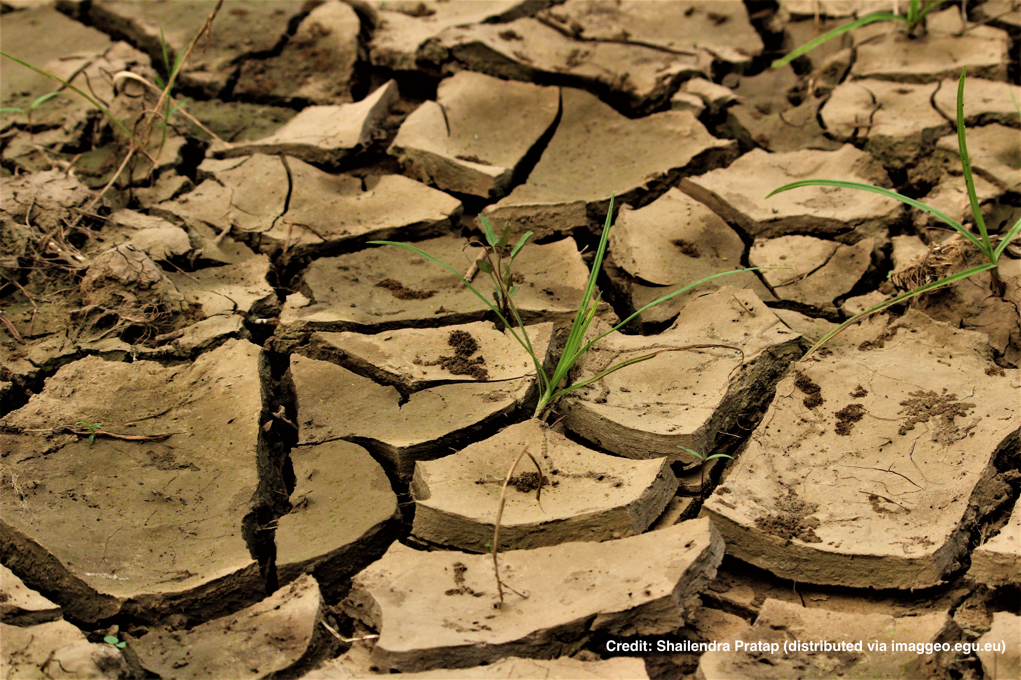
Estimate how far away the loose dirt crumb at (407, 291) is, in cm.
144.9
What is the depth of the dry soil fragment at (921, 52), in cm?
161.1
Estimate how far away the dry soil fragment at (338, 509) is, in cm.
132.4
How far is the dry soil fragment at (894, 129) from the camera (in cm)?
155.5
